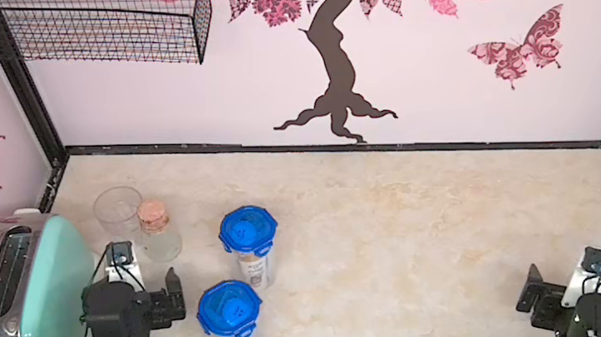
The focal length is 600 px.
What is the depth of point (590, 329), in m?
0.713
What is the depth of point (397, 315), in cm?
100.1
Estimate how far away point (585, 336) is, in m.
0.733
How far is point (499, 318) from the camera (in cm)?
99.9
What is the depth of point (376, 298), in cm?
102.5
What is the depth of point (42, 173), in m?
1.251
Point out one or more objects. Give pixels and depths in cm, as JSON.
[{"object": "small bottle cork lid", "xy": [154, 216], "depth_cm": 99.1}]
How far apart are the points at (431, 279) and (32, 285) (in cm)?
62.8
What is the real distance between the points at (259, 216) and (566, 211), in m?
0.590
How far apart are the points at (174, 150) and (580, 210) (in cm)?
81.2
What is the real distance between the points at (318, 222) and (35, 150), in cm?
59.7
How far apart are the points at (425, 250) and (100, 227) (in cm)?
56.8
